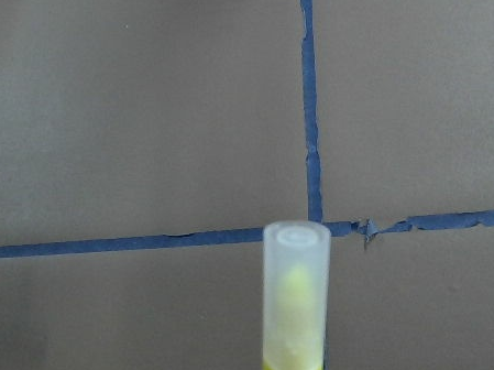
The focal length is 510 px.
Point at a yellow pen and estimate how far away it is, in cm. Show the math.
Position in the image: (297, 246)
Opposite edges: (263, 332), (324, 333)
Size in the image = sqrt((324 - 263)^2 + (333 - 332)^2) = 61 px
Actual size: about 1.6 cm
Distance = focal length * actual size / size in the image = 510 * 1.6 / 61 = 13.4 cm
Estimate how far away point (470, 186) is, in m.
0.320
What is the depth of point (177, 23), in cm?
45.8
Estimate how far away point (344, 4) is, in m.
0.408
